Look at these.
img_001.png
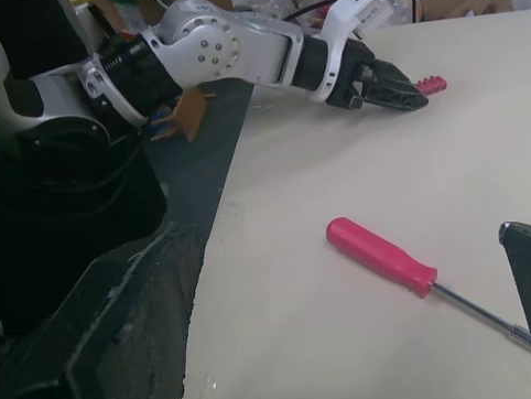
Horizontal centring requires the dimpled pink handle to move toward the left.
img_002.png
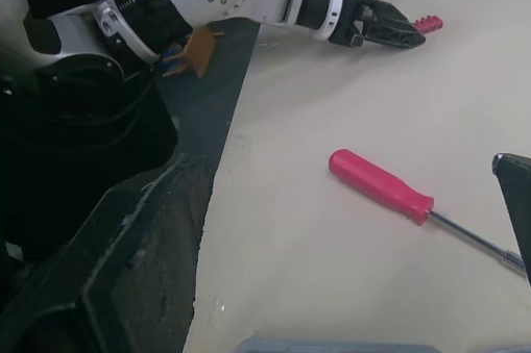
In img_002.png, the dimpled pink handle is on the right.
